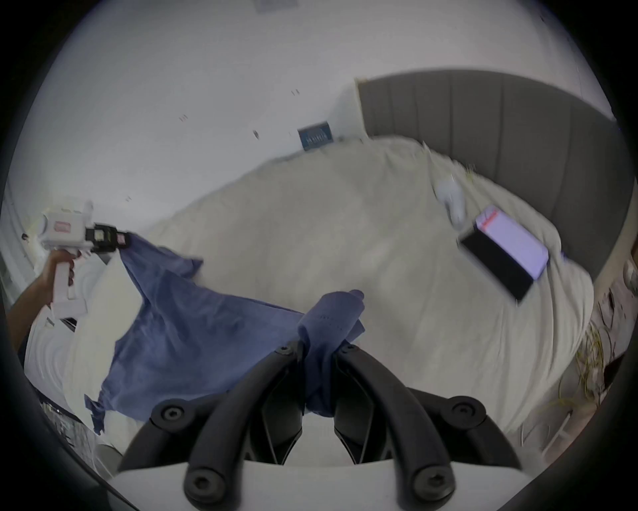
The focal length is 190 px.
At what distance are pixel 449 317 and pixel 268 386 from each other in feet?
0.793

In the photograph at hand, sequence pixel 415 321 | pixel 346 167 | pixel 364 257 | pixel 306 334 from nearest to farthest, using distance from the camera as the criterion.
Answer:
1. pixel 306 334
2. pixel 415 321
3. pixel 364 257
4. pixel 346 167

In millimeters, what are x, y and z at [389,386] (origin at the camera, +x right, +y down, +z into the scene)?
(26, 49, 57)

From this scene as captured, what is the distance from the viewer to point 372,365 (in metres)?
0.072

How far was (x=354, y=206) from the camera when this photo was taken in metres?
0.397

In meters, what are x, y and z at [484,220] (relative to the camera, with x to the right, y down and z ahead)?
(0.326, -0.071, 0.276)

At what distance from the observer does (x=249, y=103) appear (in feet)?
2.405

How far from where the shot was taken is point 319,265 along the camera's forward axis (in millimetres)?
315

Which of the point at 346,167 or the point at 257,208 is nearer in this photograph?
the point at 257,208

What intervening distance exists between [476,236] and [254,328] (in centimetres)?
40.6

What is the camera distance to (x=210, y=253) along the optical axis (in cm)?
43.0

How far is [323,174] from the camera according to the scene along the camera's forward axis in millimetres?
562

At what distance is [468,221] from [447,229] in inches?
2.23

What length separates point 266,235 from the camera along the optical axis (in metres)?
0.410

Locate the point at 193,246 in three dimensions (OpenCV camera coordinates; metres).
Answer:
(-0.377, -0.029, 0.485)

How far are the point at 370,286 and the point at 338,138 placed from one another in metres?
1.014

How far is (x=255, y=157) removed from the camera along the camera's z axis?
938 mm

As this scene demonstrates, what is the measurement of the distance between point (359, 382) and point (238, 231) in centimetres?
46.9

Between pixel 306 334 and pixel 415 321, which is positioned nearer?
pixel 306 334

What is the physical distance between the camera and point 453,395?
0.140 meters

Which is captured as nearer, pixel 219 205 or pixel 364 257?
pixel 364 257

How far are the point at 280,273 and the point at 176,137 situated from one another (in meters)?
1.080

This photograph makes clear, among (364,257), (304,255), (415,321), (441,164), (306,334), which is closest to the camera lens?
(306,334)
